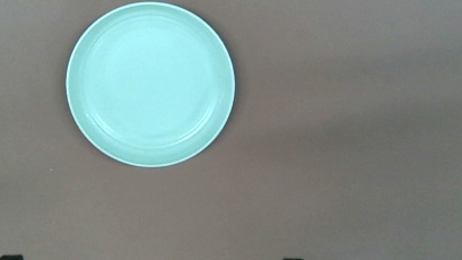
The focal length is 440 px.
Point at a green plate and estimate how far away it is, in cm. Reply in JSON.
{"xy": [151, 85], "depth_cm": 53.6}
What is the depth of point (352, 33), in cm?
53.2
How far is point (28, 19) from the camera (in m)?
0.517
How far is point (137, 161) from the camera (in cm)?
54.4
